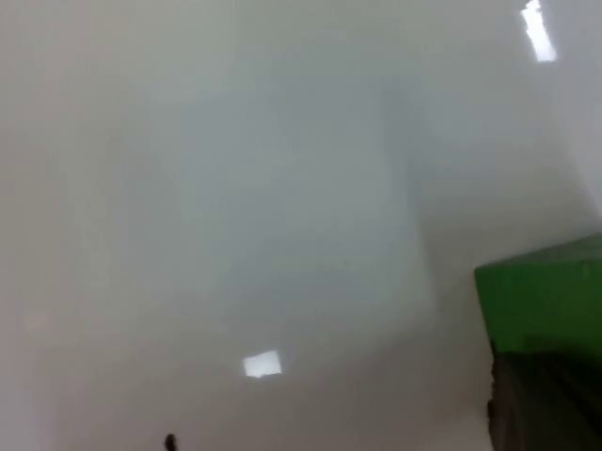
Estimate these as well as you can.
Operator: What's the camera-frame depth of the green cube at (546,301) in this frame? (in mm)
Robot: Around 117 millimetres
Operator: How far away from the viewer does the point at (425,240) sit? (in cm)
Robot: Around 14.4 centimetres
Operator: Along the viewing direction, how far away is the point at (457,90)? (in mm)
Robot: Around 154 millimetres
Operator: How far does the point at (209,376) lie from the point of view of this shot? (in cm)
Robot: Around 12.1 centimetres
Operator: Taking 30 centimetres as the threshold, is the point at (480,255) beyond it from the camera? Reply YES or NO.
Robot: NO
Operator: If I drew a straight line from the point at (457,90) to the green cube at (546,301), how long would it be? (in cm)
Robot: Around 6.4 centimetres
